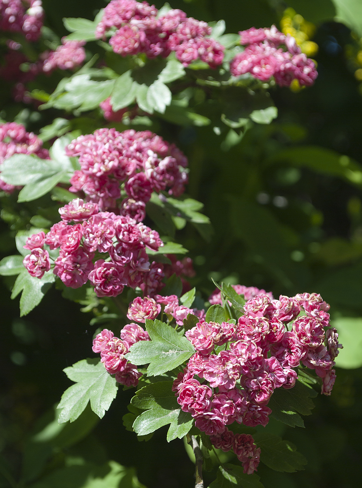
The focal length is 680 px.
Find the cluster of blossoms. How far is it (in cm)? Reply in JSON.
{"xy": [253, 364], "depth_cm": 36.6}
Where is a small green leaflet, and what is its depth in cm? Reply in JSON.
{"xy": [160, 349], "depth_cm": 37.9}
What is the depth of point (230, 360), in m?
0.362
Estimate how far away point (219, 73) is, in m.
0.512
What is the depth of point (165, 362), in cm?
37.4
